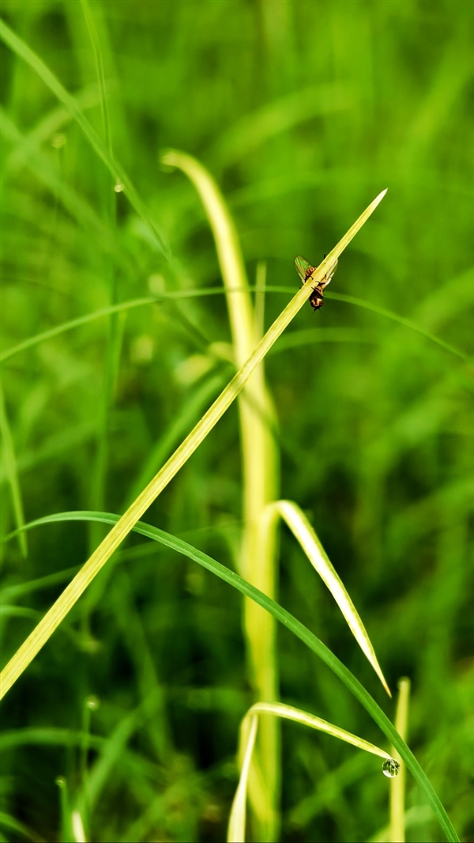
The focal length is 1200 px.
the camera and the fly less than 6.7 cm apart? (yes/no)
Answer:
No.
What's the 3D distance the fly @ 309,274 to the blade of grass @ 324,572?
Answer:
4.0 cm.
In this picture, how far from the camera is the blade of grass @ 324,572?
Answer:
15.4 cm.
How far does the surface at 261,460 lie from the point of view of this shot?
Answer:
21.4 cm.
